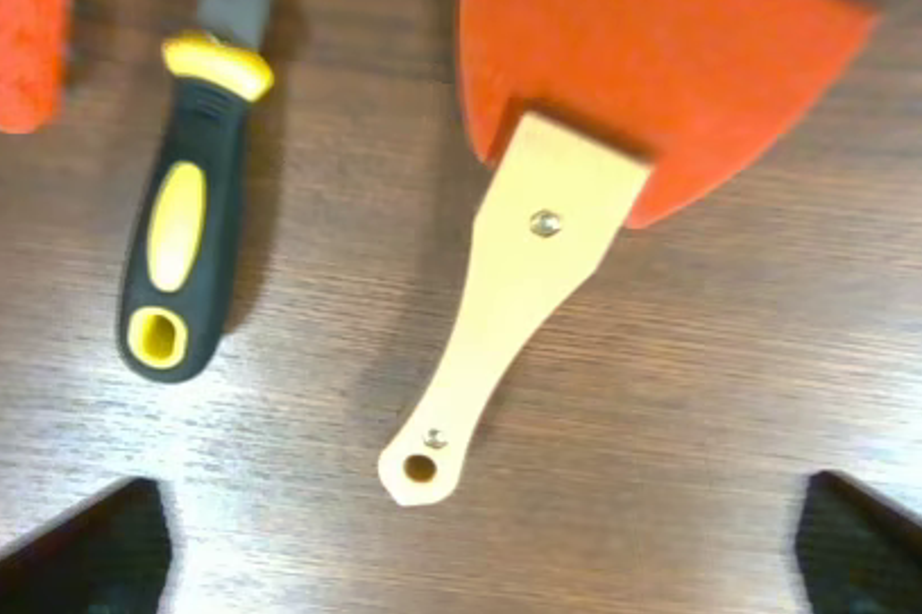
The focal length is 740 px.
Laterally, the yellow-black handle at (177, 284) lies away from the gripper tips by 83 mm left.
Moving straight along its axis, the tool tip reaches the level of the yellow-black handle after 100 mm.
